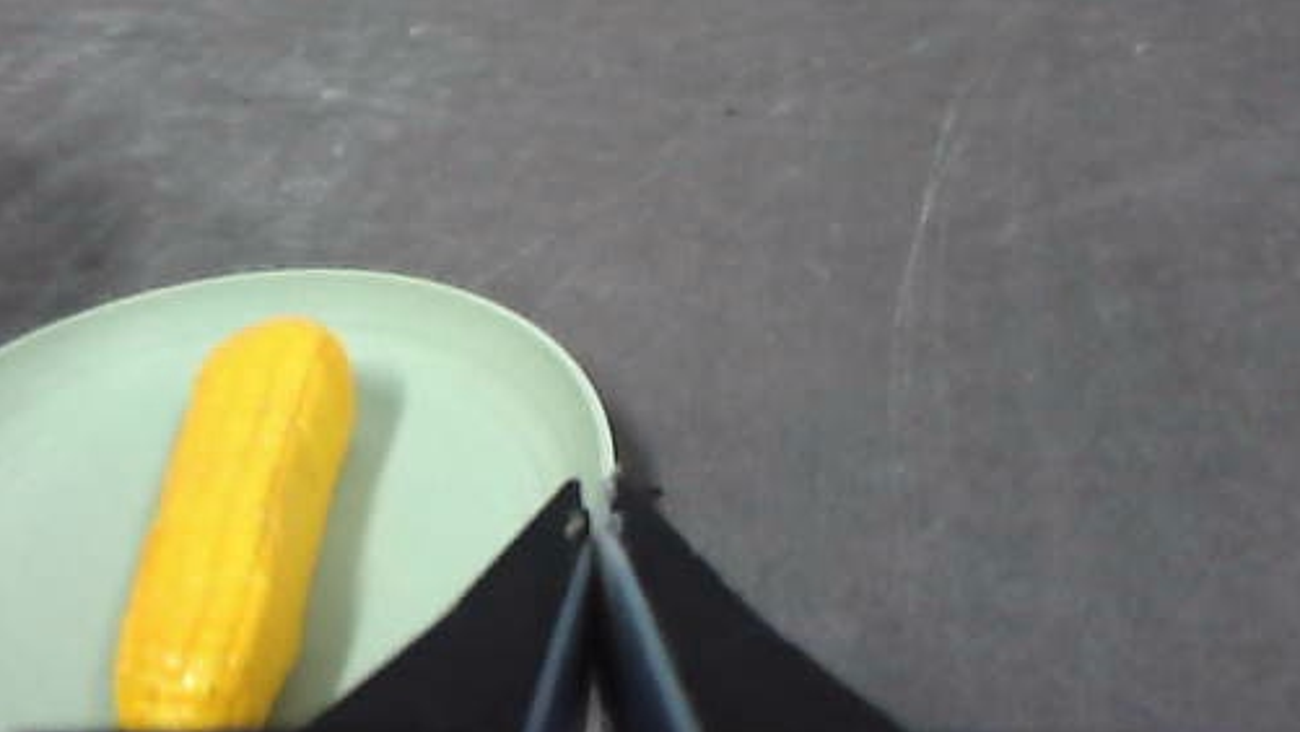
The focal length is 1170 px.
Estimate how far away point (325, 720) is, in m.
0.08
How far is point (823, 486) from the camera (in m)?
0.32
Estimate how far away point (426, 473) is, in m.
0.32
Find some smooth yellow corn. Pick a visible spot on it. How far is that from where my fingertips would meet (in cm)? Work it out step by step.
Where the fingertips would meet: pixel (596, 507), depth ≈ 13.4 cm
Smooth yellow corn: pixel (216, 608), depth ≈ 24.2 cm
Ahead = object depth - fingertip depth = 24.2 - 13.4 = 10.8 cm
Right of the fingertips ≈ -7.8 cm
Down from the fingertips ≈ 4.2 cm
Straight-line distance = √(ahead² + right² + down²) = √(10.8² + (-7.8)² + 4.2²) = 14.0 cm
